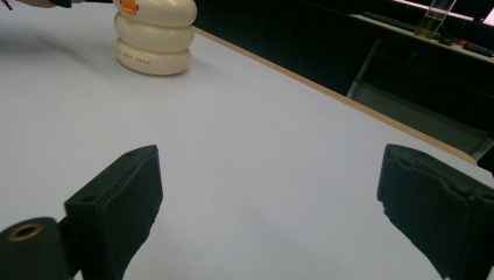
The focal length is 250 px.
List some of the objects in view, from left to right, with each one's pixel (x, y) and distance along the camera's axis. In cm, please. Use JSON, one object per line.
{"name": "cream ribbed lamp", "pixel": [155, 36], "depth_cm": 31.1}
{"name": "black keyboard", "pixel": [411, 28], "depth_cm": 122.0}

